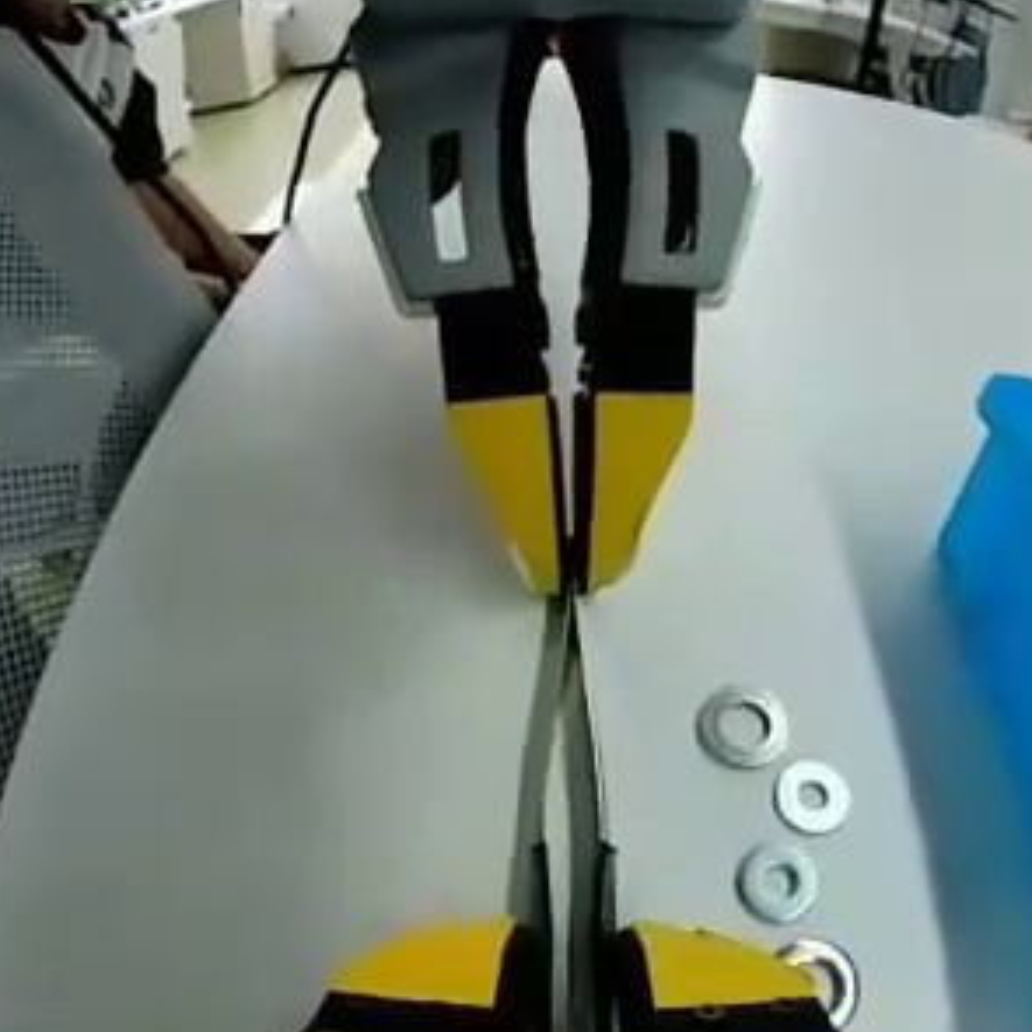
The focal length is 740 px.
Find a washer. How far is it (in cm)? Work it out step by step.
Pixel: (725, 736)
Endpoints: (697, 727), (785, 727)
Apparent size = 785 - 697 = 88 px
Real size ≈ 1.9 cm
Distance from the camera = focal length · real size / apparent size = 740 · 1.9 / 88 = 16.0 cm
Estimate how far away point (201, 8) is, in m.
2.452
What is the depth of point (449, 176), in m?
0.126
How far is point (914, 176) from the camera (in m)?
0.410
